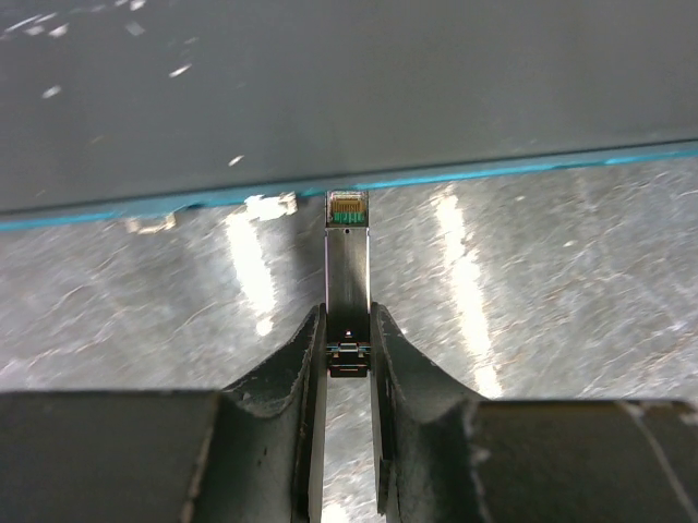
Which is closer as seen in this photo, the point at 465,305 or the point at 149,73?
the point at 149,73

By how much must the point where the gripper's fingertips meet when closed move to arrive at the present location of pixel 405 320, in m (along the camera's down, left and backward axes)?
(0.003, -0.020, -0.011)

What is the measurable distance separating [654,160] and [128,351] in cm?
20.6

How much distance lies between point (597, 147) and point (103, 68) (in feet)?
0.407

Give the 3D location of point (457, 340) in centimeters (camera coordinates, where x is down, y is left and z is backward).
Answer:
(2.9, -3.9, -16.2)

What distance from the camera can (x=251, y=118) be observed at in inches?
4.11

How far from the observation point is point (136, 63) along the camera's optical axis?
0.101 m

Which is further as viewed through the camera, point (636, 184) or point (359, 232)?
point (636, 184)

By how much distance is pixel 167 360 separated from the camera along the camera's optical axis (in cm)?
15.8

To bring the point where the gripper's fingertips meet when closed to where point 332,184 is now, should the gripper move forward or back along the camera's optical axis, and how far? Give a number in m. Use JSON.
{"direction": "back", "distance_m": 0.041}

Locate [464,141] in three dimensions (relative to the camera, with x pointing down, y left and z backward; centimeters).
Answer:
(-3.1, -2.8, -10.8)

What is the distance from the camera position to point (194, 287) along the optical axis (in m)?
0.154

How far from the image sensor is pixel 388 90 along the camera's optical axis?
0.105 metres

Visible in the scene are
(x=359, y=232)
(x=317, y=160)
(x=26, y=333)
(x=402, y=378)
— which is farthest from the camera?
(x=26, y=333)

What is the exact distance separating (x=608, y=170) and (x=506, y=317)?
0.213 feet

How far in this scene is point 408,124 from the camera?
0.106 meters

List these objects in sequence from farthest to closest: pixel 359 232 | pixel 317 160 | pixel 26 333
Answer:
pixel 26 333 → pixel 359 232 → pixel 317 160

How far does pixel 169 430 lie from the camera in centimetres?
3.2

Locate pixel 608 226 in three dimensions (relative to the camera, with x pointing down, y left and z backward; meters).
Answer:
(-0.014, -0.094, -0.158)

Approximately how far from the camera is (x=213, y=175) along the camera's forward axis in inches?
4.19

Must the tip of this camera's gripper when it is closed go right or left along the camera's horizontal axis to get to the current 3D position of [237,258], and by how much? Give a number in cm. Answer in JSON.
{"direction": "left", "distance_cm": 4.1}

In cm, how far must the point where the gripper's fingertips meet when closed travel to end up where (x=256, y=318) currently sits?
3.5

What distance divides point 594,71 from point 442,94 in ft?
0.128

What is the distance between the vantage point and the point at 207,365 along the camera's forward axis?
0.160 m

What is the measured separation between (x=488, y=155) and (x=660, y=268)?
0.103 m

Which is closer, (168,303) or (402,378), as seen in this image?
(402,378)

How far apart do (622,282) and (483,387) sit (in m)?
0.066
